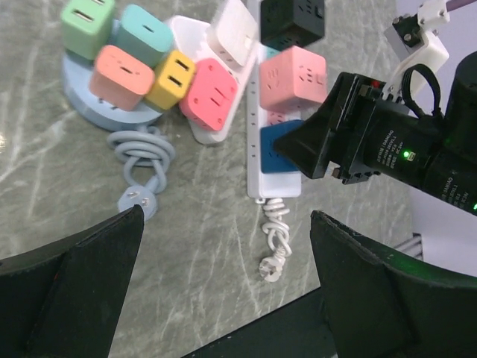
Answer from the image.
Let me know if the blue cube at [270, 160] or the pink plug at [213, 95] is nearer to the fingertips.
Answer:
Looks like the pink plug.
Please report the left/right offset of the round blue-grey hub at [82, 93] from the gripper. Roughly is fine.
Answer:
13 cm left to line up with the round blue-grey hub at [82, 93].
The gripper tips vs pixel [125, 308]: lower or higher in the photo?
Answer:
In the photo, the gripper tips appear higher than pixel [125, 308].
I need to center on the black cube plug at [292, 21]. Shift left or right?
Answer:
Right, that's it.
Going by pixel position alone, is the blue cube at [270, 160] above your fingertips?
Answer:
Yes.
